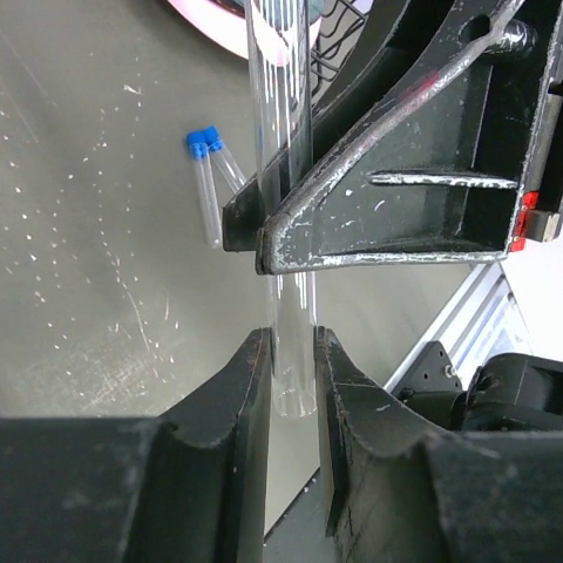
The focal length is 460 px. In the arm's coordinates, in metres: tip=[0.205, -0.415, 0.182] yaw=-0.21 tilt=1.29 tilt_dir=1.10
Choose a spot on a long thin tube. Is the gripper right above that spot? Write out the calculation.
Long thin tube: at (278, 22)
Where the gripper would land: (294, 341)
Offset right in the image ≈ -0.050 m
Offset up in the image ≈ 0.056 m
Image right, in the arm's axes = (cos(yaw), sin(yaw)) = (cos(-0.21), sin(-0.21)) = (0.978, -0.208)
Image up, in the arm's axes = (-sin(yaw), cos(yaw)) = (0.208, 0.978)
Move = offset right · image right + offset up · image up = -0.050 · (0.978, -0.208) + 0.056 · (0.208, 0.978) = (-0.037, 0.065) m
New position = tip + move = (0.205, -0.415) + (-0.037, 0.065) = (0.168, -0.350) m
Distance to move = √((-0.037)² + 0.065²) = 0.075 m
Lined up (within 0.02 m)? 0.075 ≥ 0.02, so no
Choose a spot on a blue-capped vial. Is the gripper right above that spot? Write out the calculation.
Blue-capped vial: at (195, 140)
Where the gripper would land: (294, 341)
Offset right in the image ≈ 0.035 m (measured in the arm's xy plane; from this camera angle, the point appears left of the landing spot)
Offset up in the image ≈ 0.173 m
Image right, in the arm's axes = (cos(yaw), sin(yaw)) = (cos(-0.21), sin(-0.21)) = (0.978, -0.208)
Image up, in the arm's axes = (-sin(yaw), cos(yaw)) = (0.208, 0.978)
Move = offset right · image right + offset up · image up = 0.035 · (0.978, -0.208) + 0.173 · (0.208, 0.978) = (0.070, 0.162) m
New position = tip + move = (0.205, -0.415) + (0.070, 0.162) = (0.275, -0.253) m
Distance to move = √(0.070² + 0.162²) = 0.176 m
Lined up (within 0.02 m)? 0.176 ≥ 0.02, so no
